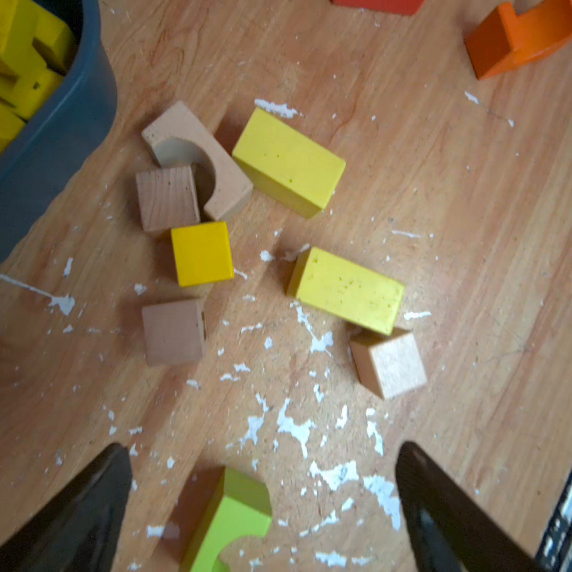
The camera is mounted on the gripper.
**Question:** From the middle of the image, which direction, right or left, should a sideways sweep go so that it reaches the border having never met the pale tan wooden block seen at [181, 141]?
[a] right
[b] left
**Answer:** [a] right

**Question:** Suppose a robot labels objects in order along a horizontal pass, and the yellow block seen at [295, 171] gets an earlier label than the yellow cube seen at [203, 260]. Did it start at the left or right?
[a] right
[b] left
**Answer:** [a] right

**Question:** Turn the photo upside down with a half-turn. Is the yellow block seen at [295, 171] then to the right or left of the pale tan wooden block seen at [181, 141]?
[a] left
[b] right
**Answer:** [a] left

